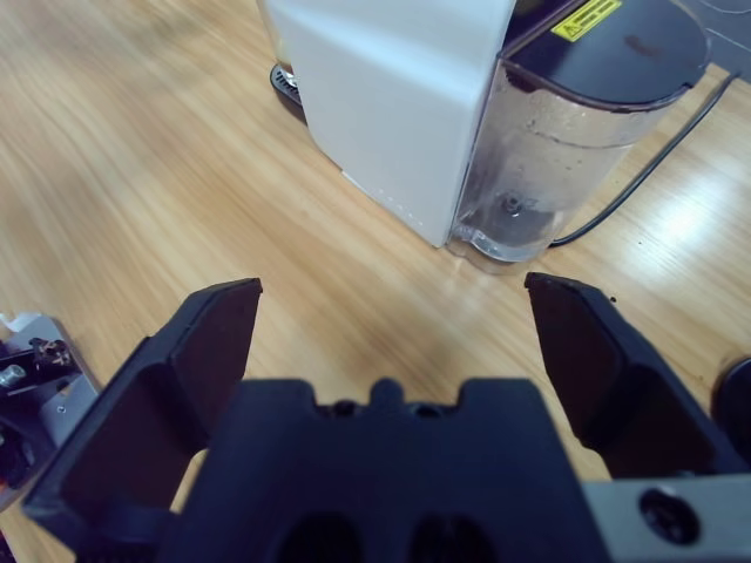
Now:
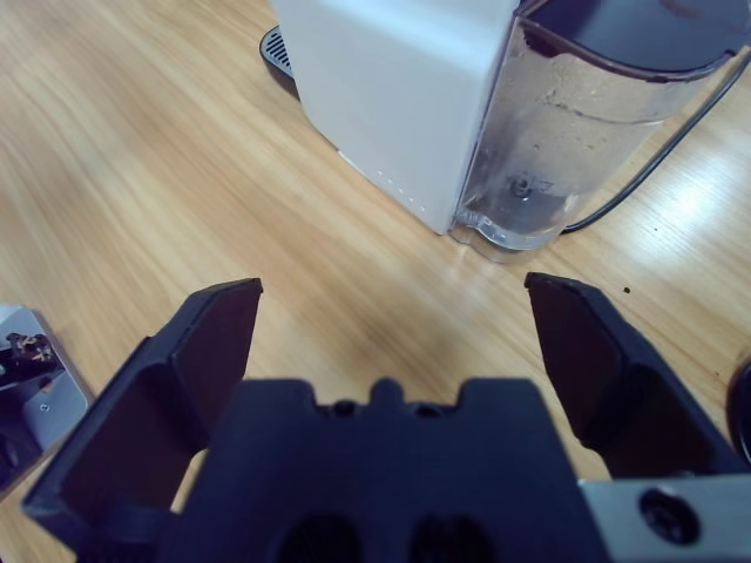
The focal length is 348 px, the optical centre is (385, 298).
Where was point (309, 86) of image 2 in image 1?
[316, 112]
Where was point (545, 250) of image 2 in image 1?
[535, 262]
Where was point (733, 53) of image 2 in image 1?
[690, 85]
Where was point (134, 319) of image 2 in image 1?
[149, 328]
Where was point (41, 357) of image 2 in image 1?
[60, 361]
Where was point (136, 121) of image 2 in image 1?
[153, 142]
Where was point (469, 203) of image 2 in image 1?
[464, 218]
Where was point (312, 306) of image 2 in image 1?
[317, 314]
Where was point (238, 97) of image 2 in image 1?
[249, 121]
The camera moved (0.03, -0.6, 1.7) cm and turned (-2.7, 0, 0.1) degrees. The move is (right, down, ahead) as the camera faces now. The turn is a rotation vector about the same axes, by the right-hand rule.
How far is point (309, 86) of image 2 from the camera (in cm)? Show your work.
In image 1: (316, 112)
Lens distortion: small
Corrected for the turn = (316, 112) rotated by (2.7, 0, -0.1) degrees = (314, 90)
Shift in x = 314 - 309 = 5 px, too small to triangulate
Estimated depth ≈ 27.0 cm
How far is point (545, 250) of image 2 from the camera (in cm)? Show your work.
In image 1: (535, 262)
Lens distortion: small
Corrected for the turn = (535, 262) rotated by (2.7, 0, -0.1) degrees = (536, 245)
Shift in x = 536 - 545 = -9 px, too small to triangulate
Estimated depth ≈ 28.2 cm
